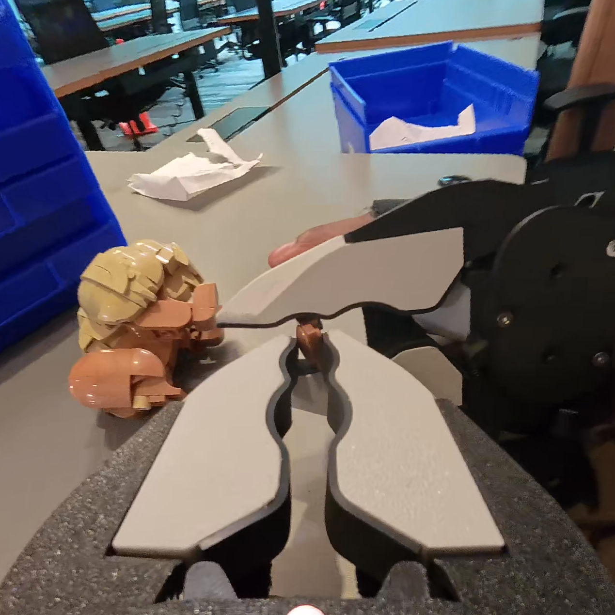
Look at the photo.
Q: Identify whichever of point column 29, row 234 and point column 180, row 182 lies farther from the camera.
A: point column 180, row 182
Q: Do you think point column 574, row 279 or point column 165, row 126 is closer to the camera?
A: point column 574, row 279
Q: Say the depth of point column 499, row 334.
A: 141 millimeters
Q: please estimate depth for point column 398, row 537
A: 59 millimeters
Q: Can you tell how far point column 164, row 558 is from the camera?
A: 57 millimeters
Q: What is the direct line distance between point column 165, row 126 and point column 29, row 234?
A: 3524 millimeters
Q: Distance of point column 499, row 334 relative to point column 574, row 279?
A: 30 millimeters
